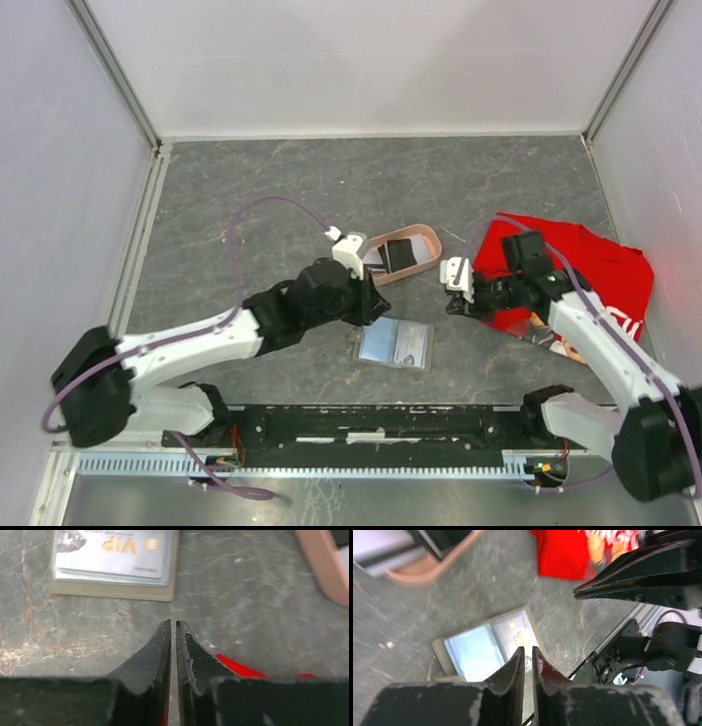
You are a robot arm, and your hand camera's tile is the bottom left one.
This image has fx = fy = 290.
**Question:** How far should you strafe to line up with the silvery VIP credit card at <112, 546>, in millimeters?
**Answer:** Left by 50 mm.

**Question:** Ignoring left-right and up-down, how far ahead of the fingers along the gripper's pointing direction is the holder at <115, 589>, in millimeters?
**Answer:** ~75 mm.

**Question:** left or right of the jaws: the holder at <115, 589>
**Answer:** Left.

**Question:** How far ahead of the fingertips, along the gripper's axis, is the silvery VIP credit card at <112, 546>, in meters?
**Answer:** ~0.095 m.

